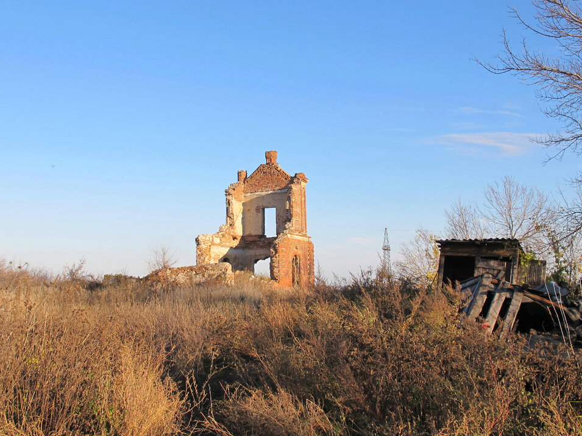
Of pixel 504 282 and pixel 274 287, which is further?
pixel 274 287

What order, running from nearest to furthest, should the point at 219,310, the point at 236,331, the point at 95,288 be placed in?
the point at 236,331 → the point at 219,310 → the point at 95,288

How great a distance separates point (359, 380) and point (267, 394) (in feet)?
3.30

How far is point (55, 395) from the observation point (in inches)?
197

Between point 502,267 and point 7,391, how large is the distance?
393 inches

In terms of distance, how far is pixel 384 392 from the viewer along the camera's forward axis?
5.32 m

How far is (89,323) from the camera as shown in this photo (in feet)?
22.7

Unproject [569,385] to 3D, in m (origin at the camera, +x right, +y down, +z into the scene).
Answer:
(2.61, 1.58, 5.13)

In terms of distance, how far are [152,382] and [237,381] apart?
150 cm

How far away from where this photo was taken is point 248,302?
11959 millimetres

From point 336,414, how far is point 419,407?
2.69 feet

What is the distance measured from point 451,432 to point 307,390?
6.10 ft

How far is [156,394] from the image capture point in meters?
5.29

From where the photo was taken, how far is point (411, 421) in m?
5.13

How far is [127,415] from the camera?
186 inches

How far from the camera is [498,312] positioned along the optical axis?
8.17 meters

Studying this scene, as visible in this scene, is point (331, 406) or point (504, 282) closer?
point (331, 406)

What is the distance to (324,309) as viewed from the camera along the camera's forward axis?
856 cm

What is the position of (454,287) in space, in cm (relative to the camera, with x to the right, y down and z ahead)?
(357, 151, 1176)

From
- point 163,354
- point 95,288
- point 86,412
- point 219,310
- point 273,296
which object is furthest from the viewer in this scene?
point 95,288

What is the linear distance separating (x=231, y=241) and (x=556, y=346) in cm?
1966

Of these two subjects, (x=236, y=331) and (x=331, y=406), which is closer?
(x=331, y=406)

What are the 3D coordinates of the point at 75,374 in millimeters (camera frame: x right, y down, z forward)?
(-2127, 1544, 5211)
